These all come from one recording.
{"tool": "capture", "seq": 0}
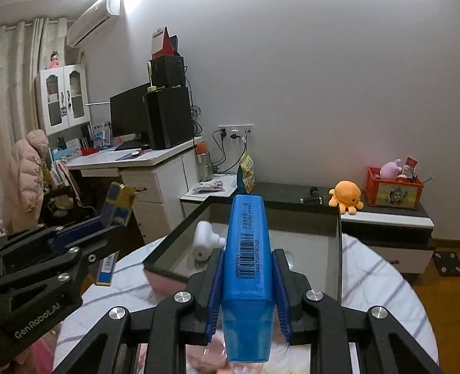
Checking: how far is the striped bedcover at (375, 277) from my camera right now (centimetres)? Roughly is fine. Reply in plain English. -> The distance from the camera to the striped bedcover at (375, 277) is 27 centimeters.
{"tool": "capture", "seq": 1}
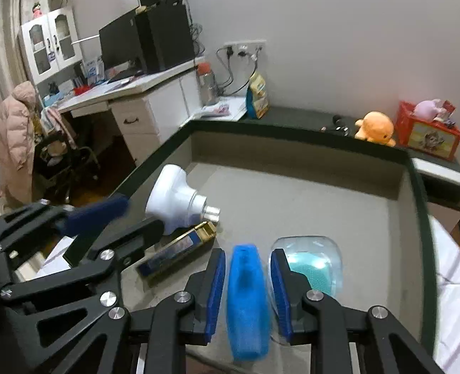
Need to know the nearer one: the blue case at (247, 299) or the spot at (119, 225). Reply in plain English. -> Of the blue case at (247, 299) and the spot at (119, 225), the shallower in depth is the blue case at (247, 299).
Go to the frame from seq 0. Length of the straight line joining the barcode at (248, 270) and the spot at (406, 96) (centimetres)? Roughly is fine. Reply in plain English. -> The distance separating the barcode at (248, 270) and the spot at (406, 96) is roughly 140 centimeters.
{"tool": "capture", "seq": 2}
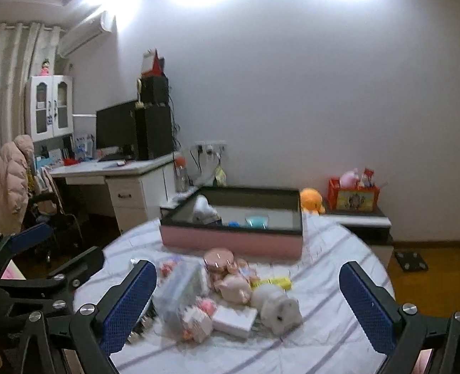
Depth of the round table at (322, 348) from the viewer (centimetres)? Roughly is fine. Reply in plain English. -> In this image, the depth of the round table at (322, 348) is roughly 18 centimeters.
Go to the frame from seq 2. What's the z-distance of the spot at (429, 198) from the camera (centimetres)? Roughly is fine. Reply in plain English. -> The spot at (429, 198) is at a depth of 121 centimeters.
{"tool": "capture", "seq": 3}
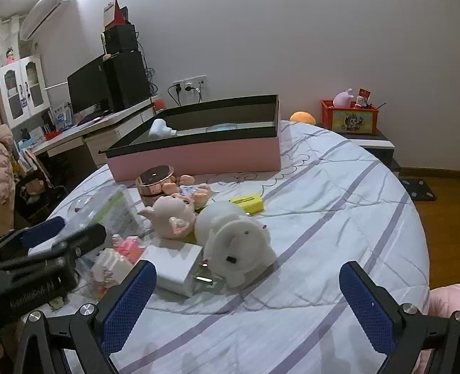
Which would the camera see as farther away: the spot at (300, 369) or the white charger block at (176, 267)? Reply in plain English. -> In this photo, of the spot at (300, 369) and the white charger block at (176, 267), the more distant one is the white charger block at (176, 267).
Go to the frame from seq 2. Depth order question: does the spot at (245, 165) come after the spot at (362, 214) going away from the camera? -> yes
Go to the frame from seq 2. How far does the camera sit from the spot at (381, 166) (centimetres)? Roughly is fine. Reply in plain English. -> The camera's distance to the spot at (381, 166) comes out to 129 centimeters.
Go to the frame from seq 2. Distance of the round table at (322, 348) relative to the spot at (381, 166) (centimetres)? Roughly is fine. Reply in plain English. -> The real-world distance between the spot at (381, 166) and the round table at (322, 348) is approximately 152 centimeters.
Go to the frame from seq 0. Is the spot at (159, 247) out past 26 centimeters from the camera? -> yes
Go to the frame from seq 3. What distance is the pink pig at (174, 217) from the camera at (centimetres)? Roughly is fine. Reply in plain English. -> The pink pig at (174, 217) appears at a camera distance of 17 centimeters.
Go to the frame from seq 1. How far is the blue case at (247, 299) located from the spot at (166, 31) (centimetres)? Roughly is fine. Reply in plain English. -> The actual distance between the blue case at (247, 299) and the spot at (166, 31) is close to 120 centimeters.
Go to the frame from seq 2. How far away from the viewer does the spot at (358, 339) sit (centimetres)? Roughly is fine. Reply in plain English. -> The z-distance from the camera to the spot at (358, 339) is 18 centimeters.
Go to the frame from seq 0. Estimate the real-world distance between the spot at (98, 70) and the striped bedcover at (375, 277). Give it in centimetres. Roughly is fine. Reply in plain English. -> A string stretched from the spot at (98, 70) to the striped bedcover at (375, 277) would measure 255 centimeters.
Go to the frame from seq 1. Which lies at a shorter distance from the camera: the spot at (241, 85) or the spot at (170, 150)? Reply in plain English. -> When the spot at (241, 85) and the spot at (170, 150) are compared by distance to the camera, the closer is the spot at (170, 150).
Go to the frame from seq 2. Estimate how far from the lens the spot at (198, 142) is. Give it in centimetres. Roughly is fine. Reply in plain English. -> The camera is separated from the spot at (198, 142) by 163 centimeters.
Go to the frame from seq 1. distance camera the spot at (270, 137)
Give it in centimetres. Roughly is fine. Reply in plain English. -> The range from the camera to the spot at (270, 137) is 25 centimeters.
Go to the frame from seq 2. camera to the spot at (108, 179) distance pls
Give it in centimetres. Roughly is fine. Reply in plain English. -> Looking through the camera, the spot at (108, 179) is about 127 centimeters away.
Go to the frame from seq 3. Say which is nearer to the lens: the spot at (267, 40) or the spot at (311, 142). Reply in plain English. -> Comparing the spot at (267, 40) and the spot at (311, 142), the smaller distance from the camera belongs to the spot at (311, 142).
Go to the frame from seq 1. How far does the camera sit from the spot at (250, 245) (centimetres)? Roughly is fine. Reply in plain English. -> Seen from the camera, the spot at (250, 245) lies at a depth of 18 centimeters.
